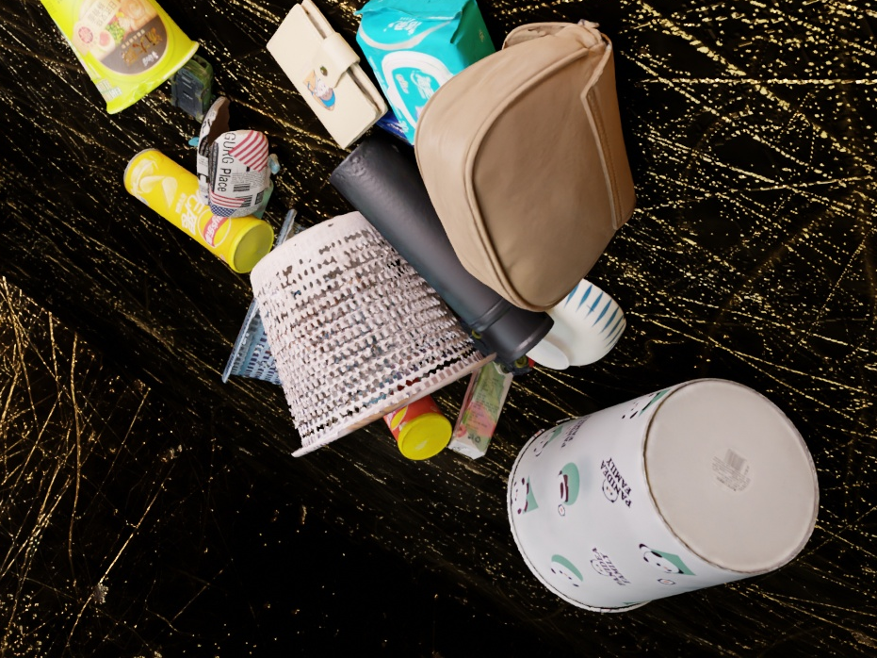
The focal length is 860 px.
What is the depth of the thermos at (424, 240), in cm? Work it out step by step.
Opposite edges: (354, 149), (536, 344)
Physical size across the view ≈ 25.3 cm
Size in the image = √((536 - 354)² + (344 - 149)²) = 267 px
Depth = focal length · physical size / size in the image = 860 · 25.3 / 267 = 81.5 cm
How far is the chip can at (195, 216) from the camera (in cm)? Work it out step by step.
Opposite edges: (132, 158), (263, 256)
Physical size across the view ≈ 20.7 cm
Size in the image = √((263 - 132)² + (256 - 158)²) = 164 px
Depth = focal length · physical size / size in the image = 860 · 20.7 / 164 = 108.5 cm
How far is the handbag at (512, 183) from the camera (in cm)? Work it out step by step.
Opposite edges: (529, 23), (529, 310)
Physical size across the view ≈ 20.5 cm
Size in the image = 310 - 23 = 287 px
Depth = focal length · physical size / size in the image = 860 · 20.5 / 287 = 61.4 cm
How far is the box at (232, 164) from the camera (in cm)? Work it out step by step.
Opposite edges: (225, 96), (225, 216)
Physical size across the view ≈ 13.4 cm
Size in the image = 216 - 96 = 120 px
Depth = focal length · physical size / size in the image = 860 · 13.4 / 120 = 96.0 cm
